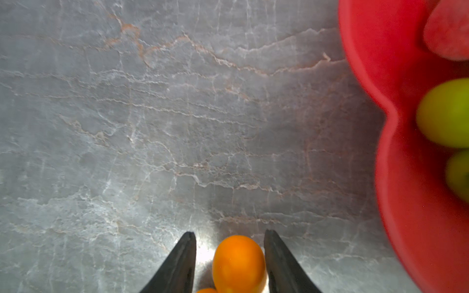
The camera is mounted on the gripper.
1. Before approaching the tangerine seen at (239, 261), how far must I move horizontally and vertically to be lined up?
0.005 metres right / 0.004 metres down
